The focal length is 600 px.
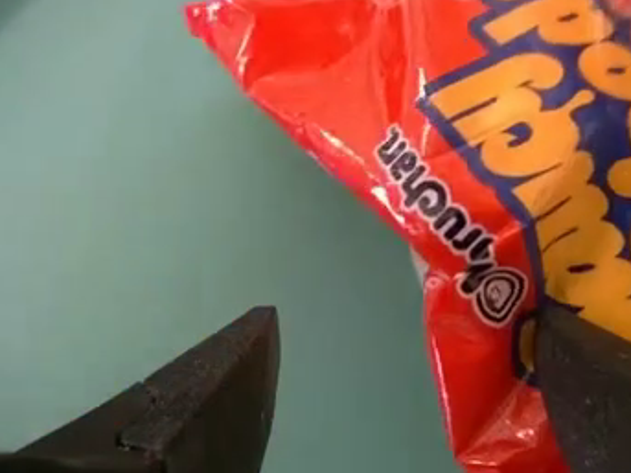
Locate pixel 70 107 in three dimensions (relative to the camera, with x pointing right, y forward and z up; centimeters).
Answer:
(-7.4, 18.5, 3.9)

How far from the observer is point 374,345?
5.85 inches

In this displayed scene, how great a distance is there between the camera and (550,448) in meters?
0.106

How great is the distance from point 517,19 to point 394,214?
4.5 centimetres

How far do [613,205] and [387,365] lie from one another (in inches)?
2.68

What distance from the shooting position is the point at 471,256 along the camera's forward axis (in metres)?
0.102

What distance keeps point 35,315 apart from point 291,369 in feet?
0.246

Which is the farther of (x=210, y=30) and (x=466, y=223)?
(x=210, y=30)

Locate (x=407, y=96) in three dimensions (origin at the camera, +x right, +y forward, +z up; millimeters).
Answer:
(18, 113, 27)

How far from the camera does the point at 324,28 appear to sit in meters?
0.127

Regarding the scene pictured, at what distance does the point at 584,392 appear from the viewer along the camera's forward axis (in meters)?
0.085

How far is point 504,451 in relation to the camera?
10.5cm

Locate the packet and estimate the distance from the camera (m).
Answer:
(589, 168), 0.102 m

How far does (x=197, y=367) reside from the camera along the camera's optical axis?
0.081 m

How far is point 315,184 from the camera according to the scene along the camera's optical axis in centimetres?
16.2

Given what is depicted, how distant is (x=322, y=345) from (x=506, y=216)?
0.067 metres

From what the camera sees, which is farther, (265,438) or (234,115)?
(234,115)

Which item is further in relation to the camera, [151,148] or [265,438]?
[151,148]
